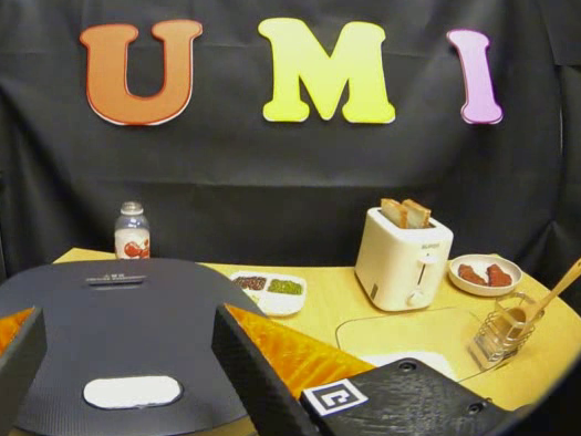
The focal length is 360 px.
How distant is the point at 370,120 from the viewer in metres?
0.82

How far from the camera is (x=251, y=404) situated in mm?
109

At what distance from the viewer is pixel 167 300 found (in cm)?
27.0

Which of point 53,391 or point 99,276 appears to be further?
point 99,276

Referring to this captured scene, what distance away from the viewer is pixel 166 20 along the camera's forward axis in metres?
0.67

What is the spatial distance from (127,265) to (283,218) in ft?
1.81

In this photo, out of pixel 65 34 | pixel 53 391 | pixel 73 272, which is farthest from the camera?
pixel 65 34

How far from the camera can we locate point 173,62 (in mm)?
703

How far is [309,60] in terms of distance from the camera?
2.504ft

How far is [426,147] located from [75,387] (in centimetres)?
89.7

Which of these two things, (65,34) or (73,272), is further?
(65,34)

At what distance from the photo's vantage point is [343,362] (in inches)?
4.53

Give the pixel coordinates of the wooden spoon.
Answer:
(551, 292)

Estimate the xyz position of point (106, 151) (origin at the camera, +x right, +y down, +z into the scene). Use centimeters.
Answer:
(-42.4, -17.5, 72.6)

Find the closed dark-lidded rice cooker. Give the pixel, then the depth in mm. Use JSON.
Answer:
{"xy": [120, 334], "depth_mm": 211}

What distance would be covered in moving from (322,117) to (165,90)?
1.236 ft

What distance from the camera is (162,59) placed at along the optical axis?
69.8 cm

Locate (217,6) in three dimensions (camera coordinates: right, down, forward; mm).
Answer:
(-129, -564, 690)

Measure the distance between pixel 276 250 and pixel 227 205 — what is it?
17.6 centimetres
